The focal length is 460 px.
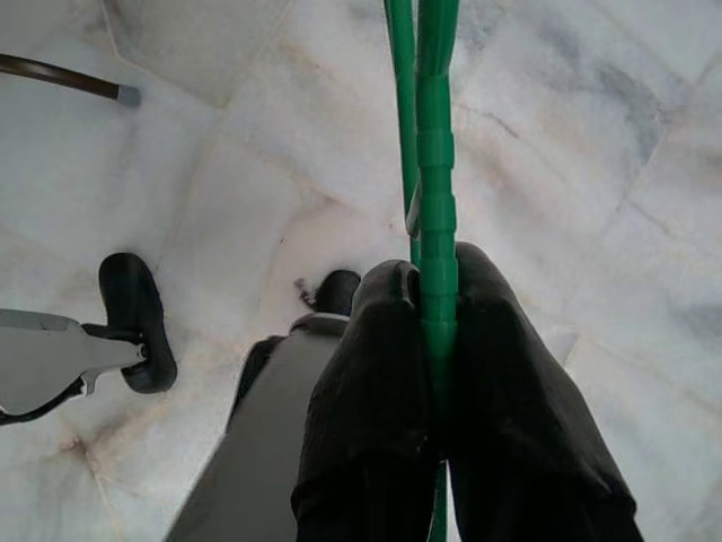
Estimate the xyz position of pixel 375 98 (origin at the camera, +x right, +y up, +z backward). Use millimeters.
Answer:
(19, 230, -631)

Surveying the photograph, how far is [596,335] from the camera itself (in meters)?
0.65

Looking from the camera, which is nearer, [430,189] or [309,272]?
[430,189]

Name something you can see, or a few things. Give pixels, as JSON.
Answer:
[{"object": "green hanger", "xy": [436, 169]}]

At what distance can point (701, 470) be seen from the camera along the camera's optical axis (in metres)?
0.66

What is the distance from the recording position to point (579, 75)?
2.094 ft

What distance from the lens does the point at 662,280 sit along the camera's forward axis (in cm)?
65.1

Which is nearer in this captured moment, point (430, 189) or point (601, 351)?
point (430, 189)

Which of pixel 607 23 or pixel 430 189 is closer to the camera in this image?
pixel 430 189

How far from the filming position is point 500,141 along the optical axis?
2.096ft

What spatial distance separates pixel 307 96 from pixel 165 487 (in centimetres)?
58.4

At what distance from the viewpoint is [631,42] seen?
638 millimetres

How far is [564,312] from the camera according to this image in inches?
25.53

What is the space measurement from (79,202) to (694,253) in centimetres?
87.2

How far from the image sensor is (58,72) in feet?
1.80

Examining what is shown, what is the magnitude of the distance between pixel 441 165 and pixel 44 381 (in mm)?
463

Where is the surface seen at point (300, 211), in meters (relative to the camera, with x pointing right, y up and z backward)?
(-0.084, 0.074, -0.632)

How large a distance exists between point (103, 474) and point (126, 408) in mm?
102
